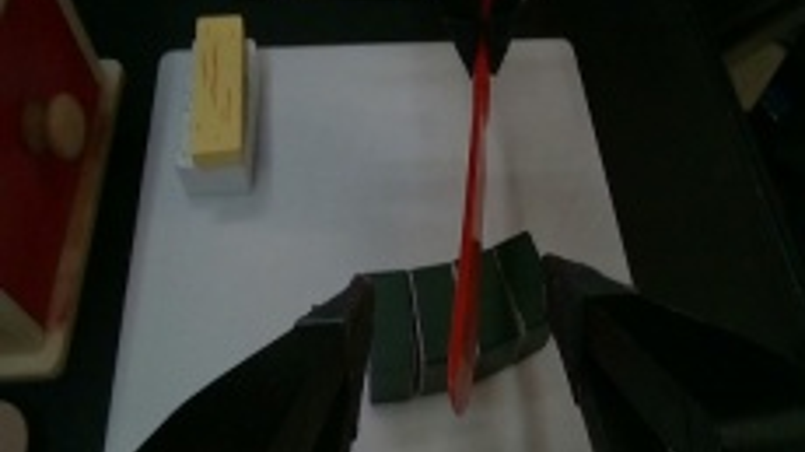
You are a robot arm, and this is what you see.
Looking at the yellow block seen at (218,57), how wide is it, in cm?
3.2
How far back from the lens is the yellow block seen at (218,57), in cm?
33.2
